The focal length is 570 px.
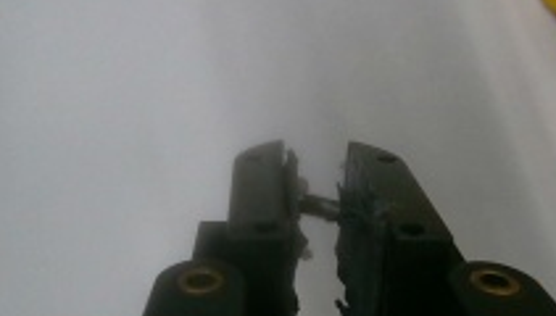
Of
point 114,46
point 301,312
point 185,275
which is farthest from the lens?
point 114,46

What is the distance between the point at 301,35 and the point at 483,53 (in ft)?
0.229

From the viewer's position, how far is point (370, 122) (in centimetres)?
21.2

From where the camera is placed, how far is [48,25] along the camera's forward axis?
0.705 feet

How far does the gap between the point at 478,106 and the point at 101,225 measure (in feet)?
0.470

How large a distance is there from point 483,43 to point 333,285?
110mm

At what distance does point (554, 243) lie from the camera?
0.203 metres

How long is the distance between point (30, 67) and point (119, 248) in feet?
0.253

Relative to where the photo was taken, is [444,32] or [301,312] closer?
[301,312]

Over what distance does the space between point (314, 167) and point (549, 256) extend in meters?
0.087

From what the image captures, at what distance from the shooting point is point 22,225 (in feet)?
0.636

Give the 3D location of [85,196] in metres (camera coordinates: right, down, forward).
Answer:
(-0.068, 0.013, 0.198)

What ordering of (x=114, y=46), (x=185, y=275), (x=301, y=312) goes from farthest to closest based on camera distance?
(x=114, y=46) → (x=301, y=312) → (x=185, y=275)

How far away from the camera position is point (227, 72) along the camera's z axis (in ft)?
0.702

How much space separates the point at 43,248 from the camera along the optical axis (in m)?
0.192

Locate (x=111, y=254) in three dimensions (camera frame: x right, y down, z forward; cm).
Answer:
(-5.7, 3.3, 19.3)

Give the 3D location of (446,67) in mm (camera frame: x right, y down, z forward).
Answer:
(63, -34, 219)

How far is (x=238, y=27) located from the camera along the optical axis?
219 millimetres

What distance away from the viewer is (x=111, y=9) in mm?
218

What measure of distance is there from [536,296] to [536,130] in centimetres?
16.0

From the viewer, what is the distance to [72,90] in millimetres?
208

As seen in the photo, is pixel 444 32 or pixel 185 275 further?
pixel 444 32
